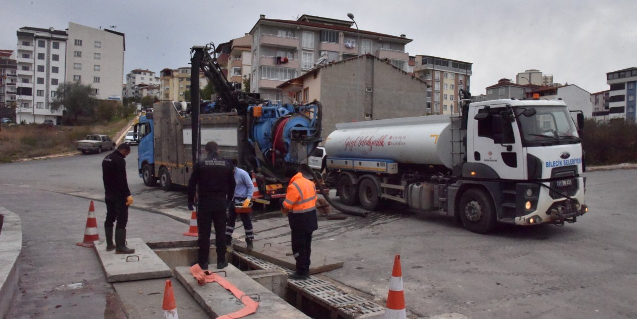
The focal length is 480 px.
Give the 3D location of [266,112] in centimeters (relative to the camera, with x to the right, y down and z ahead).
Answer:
(-139, -127, 1305)

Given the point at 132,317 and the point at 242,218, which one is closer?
the point at 132,317

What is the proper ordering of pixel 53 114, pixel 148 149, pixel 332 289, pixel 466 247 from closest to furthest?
pixel 332 289, pixel 466 247, pixel 148 149, pixel 53 114

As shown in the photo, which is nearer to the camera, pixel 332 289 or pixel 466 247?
pixel 332 289

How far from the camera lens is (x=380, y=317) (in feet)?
16.2

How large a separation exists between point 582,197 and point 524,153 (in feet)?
5.56

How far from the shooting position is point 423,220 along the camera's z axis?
1191 centimetres

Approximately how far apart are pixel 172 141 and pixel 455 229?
10.3 m

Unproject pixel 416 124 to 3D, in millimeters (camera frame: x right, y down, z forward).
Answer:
(2426, -854, 11906)

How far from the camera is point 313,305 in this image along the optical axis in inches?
233

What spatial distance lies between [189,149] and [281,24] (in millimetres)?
39536

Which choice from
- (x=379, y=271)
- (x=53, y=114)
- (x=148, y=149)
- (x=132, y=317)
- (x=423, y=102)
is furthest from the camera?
(x=53, y=114)

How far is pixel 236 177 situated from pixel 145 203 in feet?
26.9

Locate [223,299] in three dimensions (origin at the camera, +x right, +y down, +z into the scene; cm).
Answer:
(-103, 150, 520)

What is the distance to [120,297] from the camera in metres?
5.35

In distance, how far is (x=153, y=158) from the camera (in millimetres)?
18656

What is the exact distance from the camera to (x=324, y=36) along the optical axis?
54719mm

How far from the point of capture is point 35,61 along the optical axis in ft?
261

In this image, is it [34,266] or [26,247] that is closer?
[34,266]

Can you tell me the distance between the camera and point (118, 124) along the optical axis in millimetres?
57969

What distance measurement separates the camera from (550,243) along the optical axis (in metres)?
8.99

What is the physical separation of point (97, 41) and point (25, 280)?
8313cm

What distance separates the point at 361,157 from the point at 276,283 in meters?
7.66
